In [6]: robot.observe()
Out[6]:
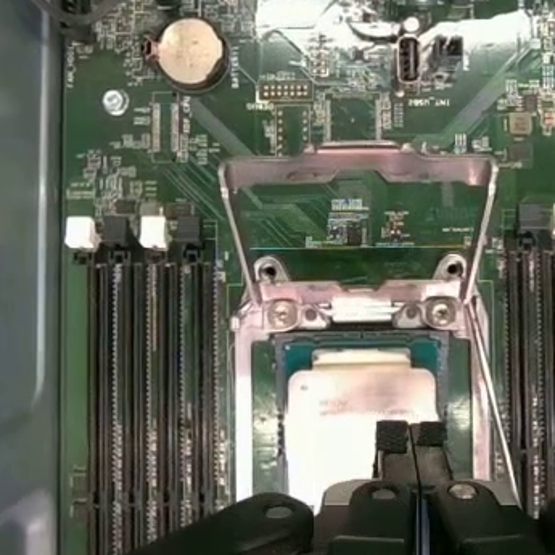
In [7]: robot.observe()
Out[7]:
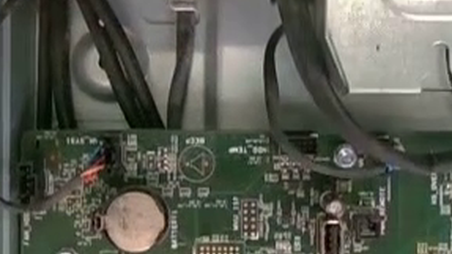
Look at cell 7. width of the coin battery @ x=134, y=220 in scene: 0.023m
